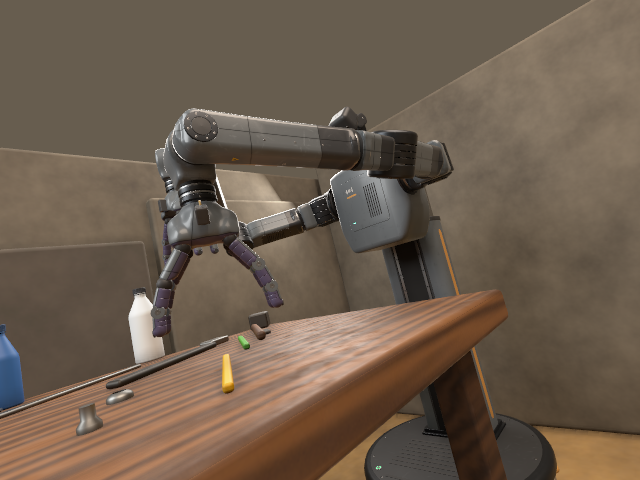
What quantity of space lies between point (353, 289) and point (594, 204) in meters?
1.35

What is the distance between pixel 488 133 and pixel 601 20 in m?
0.56

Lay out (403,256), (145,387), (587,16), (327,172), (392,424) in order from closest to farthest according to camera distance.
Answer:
(145,387) < (403,256) < (587,16) < (392,424) < (327,172)

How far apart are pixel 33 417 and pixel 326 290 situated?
1.75 metres

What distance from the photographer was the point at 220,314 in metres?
1.67

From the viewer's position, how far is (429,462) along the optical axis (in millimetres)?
1092

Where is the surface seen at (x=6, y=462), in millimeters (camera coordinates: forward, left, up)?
(351, 318, -226)

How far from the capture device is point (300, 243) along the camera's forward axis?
218.2cm

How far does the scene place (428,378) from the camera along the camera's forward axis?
47.2cm

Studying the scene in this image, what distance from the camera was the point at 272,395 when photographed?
0.36 m

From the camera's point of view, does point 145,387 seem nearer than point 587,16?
Yes

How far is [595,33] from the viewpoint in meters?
1.40

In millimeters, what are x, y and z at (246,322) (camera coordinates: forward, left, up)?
(1760, 375, -420)

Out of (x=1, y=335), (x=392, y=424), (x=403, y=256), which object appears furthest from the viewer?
(x=392, y=424)

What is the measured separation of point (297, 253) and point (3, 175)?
4.531 feet

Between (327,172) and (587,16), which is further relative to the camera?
(327,172)

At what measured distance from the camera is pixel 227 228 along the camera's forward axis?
540 mm

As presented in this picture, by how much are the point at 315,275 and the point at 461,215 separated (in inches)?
36.83

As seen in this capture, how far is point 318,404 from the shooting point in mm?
327

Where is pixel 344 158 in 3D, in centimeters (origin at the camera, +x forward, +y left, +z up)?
(62.6, -4.4, 14.8)

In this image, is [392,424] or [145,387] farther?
[392,424]

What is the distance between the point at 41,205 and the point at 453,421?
1549 millimetres

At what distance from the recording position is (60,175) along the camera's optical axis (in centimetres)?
138.7
